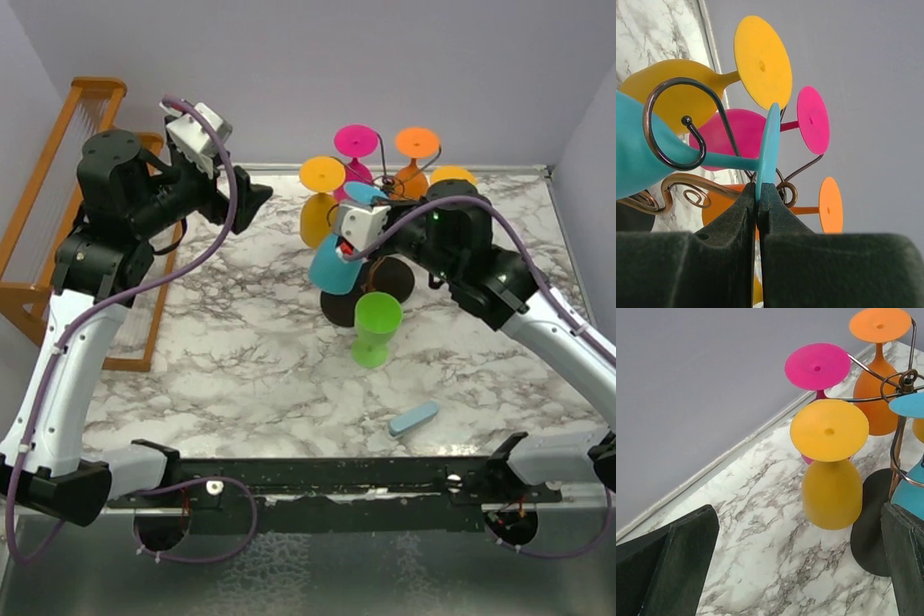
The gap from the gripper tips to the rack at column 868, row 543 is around 43.8cm.
